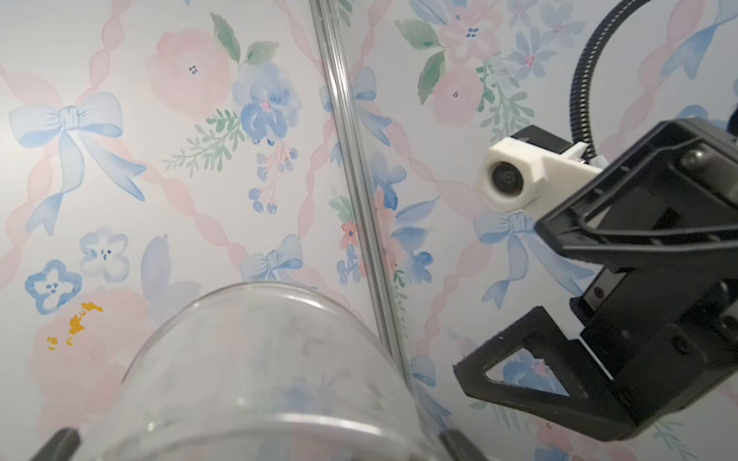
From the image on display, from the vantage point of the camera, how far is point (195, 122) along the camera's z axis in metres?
0.625

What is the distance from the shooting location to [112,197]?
0.520m

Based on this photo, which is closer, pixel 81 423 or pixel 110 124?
pixel 81 423

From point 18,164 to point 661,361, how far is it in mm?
603

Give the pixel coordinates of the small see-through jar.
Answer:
(265, 410)

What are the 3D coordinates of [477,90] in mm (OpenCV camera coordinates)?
(163, -212, 724)

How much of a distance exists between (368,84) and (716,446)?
0.697 m

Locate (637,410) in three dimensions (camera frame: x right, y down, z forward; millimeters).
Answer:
(122, 79, 241)

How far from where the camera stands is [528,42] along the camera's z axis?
669 mm

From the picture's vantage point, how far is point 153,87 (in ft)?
1.879

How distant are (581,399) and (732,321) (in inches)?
2.64

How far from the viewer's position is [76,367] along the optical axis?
1.564ft

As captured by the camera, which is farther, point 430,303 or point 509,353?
point 430,303

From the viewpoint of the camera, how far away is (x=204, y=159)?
63.2cm

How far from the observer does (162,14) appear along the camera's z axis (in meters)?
0.590

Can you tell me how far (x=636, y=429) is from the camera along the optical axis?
0.242 m

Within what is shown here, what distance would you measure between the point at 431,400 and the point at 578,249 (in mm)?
841

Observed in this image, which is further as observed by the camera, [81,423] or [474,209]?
[474,209]
